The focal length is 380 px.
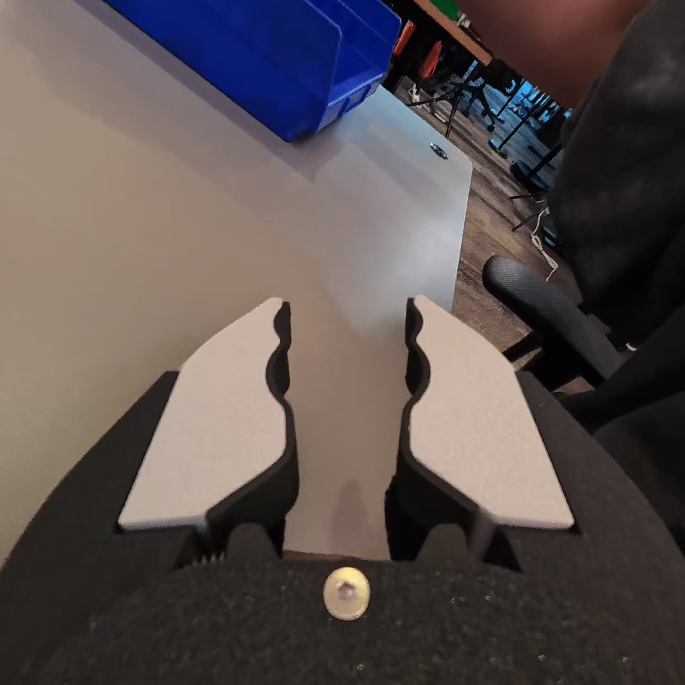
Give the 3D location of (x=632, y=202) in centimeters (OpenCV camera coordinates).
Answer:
(21.3, -10.4, 26.8)

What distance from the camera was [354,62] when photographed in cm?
44.5

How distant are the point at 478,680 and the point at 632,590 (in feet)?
0.090

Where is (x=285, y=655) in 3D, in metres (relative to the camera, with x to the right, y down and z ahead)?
(-0.006, 0.036, 0.045)

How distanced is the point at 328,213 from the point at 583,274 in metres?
0.221

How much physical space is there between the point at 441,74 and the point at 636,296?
3391 mm

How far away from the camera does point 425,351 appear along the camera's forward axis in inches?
3.87

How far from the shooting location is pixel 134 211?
220 millimetres

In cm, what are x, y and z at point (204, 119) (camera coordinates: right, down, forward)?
(-10.9, -18.0, 30.1)

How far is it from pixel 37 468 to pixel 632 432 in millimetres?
340

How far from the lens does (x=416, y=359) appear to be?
99 millimetres

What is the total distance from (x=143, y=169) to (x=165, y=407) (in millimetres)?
219

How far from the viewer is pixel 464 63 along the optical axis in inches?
58.28

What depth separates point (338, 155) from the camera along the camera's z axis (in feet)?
1.264

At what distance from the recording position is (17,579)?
0.057 metres

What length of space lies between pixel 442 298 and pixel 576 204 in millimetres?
130

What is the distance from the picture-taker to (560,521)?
6.1 centimetres

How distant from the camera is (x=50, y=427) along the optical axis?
149 mm
